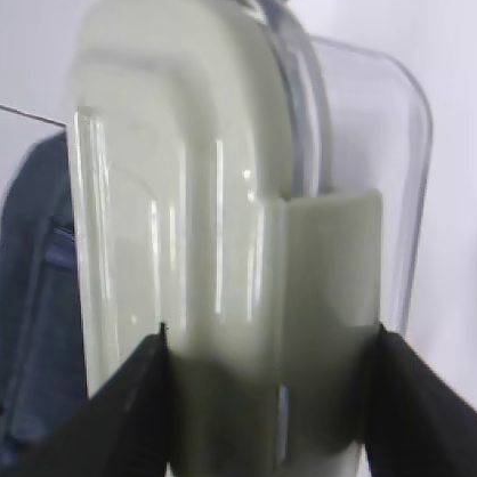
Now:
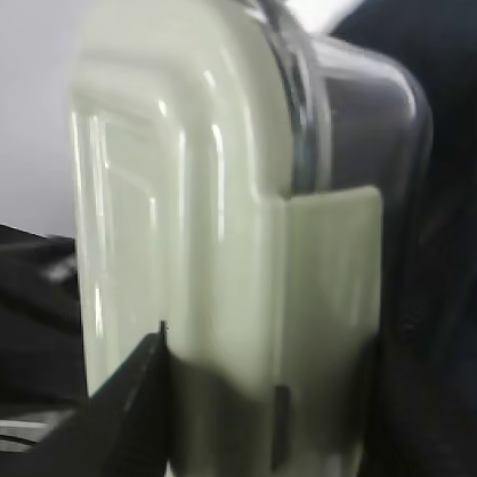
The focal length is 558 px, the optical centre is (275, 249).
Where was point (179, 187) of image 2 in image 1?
moved
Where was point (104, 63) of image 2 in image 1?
moved
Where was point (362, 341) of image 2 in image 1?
on the gripper
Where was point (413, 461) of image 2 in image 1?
on the gripper
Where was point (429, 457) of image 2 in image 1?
on the gripper
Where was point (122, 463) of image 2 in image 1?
on the gripper
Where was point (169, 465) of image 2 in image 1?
on the gripper
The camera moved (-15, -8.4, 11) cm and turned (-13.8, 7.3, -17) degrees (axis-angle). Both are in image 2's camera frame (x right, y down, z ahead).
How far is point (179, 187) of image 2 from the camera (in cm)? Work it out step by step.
Match in image 1: it moved, so can't triangulate
Estimated depth ~ 9.1 cm
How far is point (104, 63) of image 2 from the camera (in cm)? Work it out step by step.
Match in image 1: it moved, so can't triangulate
Estimated depth ~ 11.9 cm
